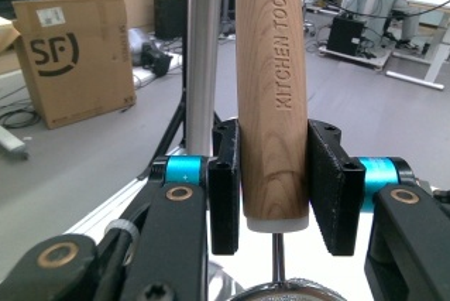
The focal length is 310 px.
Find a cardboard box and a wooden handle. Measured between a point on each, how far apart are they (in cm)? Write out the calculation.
Cardboard box: pixel (72, 50), depth ≈ 162.8 cm
Wooden handle: pixel (270, 41), depth ≈ 9.5 cm
Offset across the image ≈ 100.6 cm
Depth offset = 162.8 − 9.5 = 153.3 cm
Straight-line distance = √(offset across the image² + depth offset²) = √(100.6² + 153.3²) = 183.4 cm
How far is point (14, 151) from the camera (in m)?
1.452
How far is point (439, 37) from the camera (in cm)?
304.6
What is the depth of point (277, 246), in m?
0.091
